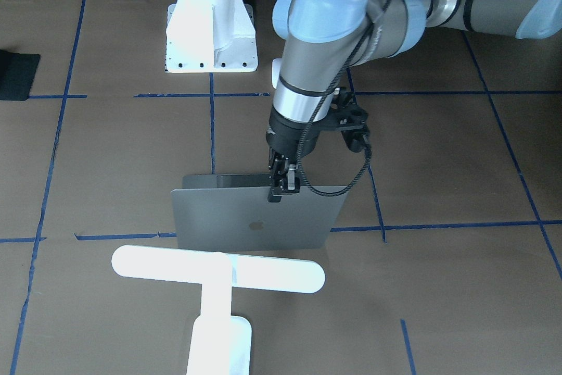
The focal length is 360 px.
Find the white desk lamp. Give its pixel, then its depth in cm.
(220, 345), 41.6 cm
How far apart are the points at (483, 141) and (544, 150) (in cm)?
16.5
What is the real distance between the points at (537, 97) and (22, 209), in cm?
144.1
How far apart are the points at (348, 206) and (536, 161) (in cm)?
54.8
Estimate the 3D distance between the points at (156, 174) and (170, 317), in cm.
33.9
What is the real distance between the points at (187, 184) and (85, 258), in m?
0.283
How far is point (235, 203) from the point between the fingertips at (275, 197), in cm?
6.9
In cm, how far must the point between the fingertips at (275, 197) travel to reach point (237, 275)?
19.9
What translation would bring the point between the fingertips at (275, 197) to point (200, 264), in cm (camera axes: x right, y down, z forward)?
-11.3, 8.4, -15.7
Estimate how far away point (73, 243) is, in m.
0.812
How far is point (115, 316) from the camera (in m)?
0.753
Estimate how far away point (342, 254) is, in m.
0.827
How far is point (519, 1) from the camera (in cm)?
59.5
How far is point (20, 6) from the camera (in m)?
1.105
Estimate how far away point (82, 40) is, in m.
1.063
